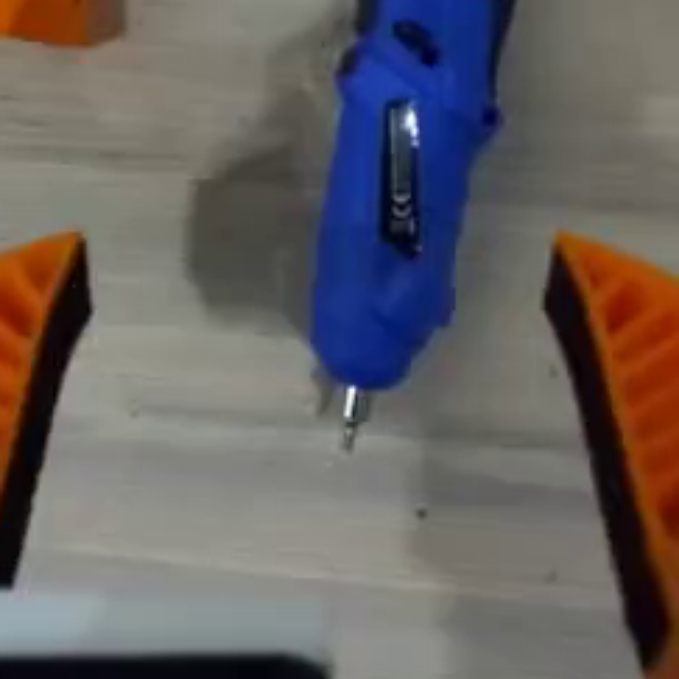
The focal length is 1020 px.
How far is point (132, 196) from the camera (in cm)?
37.4
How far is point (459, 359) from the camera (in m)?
0.376
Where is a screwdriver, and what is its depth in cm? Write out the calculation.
Position in the image: (423, 99)
Opposite edges: (339, 89), (499, 116)
Size in pixels = √((499 − 339)² + (116 − 89)²) = 162 px
Actual size ≈ 5.3 cm
Distance from the camera = focal length × actual size / size in pixels = 1020 × 5.3 / 162 = 33.4 cm
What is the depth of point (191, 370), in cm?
38.0
